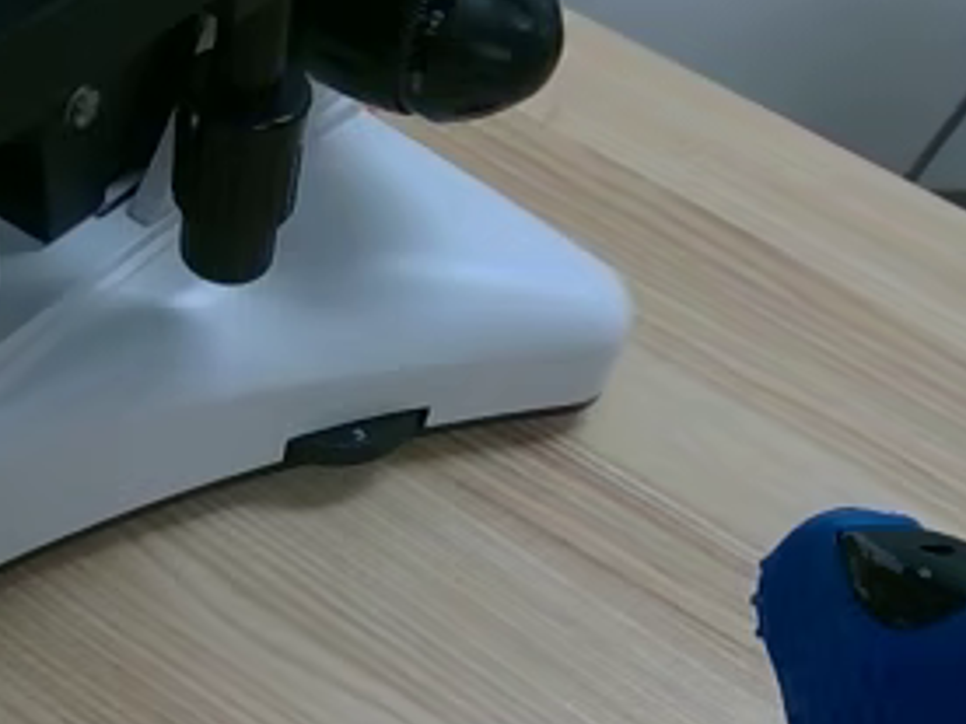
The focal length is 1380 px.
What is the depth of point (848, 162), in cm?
52.6
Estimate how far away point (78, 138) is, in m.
0.29
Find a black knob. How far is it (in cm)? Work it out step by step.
Position in the image: (456, 33)
Endpoints: (306, 48), (557, 0)
Apparent span = √((557 - 306)² + (48 - 0)²) = 256 px
Real span ≈ 5.3 cm
Depth = focal length · real span / apparent span = 1380 · 5.3 / 256 = 28.6 cm
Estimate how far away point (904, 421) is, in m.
0.45
